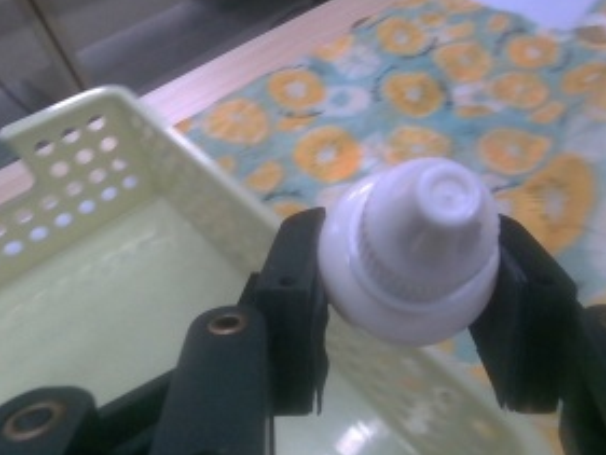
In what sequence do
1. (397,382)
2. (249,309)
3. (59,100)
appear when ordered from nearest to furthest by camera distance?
1. (249,309)
2. (397,382)
3. (59,100)

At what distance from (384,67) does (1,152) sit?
0.272 metres

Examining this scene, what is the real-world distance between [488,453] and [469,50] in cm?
34.1

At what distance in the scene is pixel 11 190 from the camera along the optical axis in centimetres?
38.7

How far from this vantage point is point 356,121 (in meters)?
0.345

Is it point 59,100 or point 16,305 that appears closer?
point 16,305

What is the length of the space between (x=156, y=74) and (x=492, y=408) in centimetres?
162.6

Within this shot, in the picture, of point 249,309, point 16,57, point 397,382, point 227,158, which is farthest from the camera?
point 16,57

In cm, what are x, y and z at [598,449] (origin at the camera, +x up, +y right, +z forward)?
(-2.9, 3.9, 5.7)

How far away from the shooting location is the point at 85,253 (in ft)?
0.995

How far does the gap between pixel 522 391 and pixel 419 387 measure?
0.102 m

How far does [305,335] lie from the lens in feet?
0.240

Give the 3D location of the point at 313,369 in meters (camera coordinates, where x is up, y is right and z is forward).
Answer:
(-0.023, 0.002, 0.075)

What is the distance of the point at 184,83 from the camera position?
45.4 centimetres

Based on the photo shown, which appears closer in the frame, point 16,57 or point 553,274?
point 553,274

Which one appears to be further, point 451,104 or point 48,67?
point 48,67

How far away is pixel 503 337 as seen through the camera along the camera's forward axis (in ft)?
0.245

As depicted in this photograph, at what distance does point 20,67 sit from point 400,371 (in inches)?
55.16

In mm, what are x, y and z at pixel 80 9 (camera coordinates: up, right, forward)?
(588, -593, 1301)

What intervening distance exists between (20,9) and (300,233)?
54.89 inches

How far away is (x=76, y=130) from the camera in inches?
10.93

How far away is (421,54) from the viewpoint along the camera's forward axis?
389 millimetres

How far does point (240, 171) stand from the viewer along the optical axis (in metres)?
0.315
